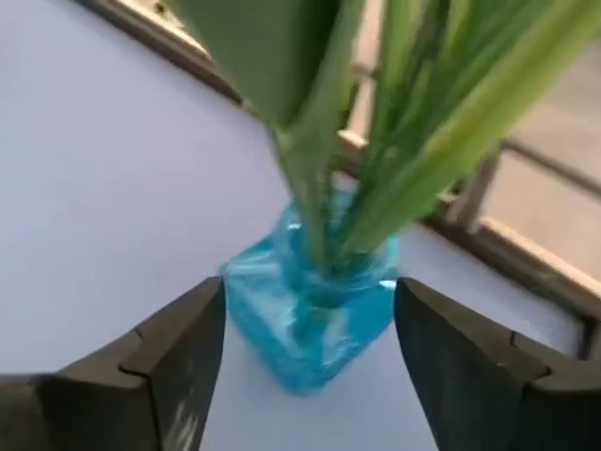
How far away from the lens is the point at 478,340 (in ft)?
0.24

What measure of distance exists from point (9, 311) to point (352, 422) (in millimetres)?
215

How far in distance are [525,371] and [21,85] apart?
0.43 meters

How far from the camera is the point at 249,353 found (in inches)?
9.48

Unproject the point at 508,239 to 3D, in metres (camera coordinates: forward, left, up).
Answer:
(0.294, -0.146, -0.010)

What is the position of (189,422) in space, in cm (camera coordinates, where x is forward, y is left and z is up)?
(7.4, 2.1, -3.7)

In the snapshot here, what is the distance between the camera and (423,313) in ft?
0.29

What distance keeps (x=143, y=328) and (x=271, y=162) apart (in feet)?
0.88

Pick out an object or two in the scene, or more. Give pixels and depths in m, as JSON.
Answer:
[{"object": "blue vase", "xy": [309, 312], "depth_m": 0.168}]

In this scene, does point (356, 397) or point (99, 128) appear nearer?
point (356, 397)

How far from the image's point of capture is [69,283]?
0.25 m

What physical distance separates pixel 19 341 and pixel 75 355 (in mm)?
35

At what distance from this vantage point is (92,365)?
0.06 meters

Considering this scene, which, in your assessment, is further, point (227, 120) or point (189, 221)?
point (227, 120)

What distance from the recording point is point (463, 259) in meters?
0.30

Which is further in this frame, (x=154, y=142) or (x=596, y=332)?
(x=154, y=142)

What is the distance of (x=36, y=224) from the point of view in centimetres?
27.0

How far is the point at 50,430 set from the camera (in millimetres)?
34
